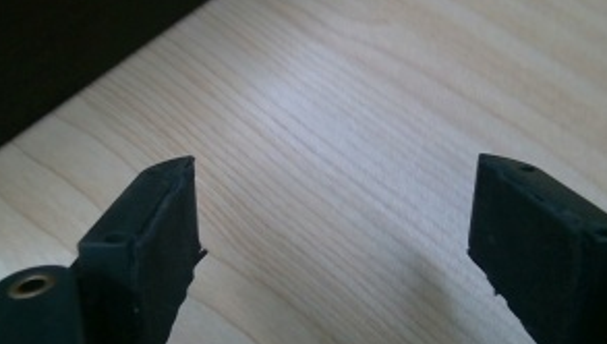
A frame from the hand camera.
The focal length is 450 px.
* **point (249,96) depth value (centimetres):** 15.0
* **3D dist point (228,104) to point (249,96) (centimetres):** 0.7
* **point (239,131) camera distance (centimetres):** 14.4
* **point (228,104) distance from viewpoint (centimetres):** 14.9
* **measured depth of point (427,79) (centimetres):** 15.0
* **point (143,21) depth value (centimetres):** 15.4
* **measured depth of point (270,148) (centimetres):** 14.1
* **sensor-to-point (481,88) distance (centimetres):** 14.7
